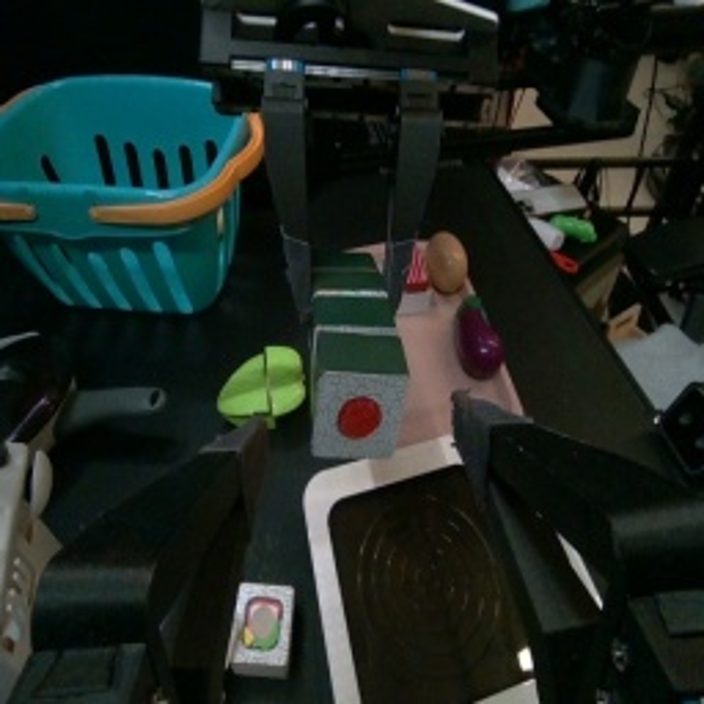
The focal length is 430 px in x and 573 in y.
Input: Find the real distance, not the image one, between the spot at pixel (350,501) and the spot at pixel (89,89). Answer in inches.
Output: 18.4in.
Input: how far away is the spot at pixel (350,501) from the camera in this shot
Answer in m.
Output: 0.328m.
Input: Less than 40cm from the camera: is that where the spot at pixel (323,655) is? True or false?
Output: True.
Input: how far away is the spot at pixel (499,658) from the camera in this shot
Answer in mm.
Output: 276mm.
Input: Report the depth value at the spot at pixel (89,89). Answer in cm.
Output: 49.4cm.
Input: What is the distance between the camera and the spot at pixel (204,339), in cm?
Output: 46.0cm.
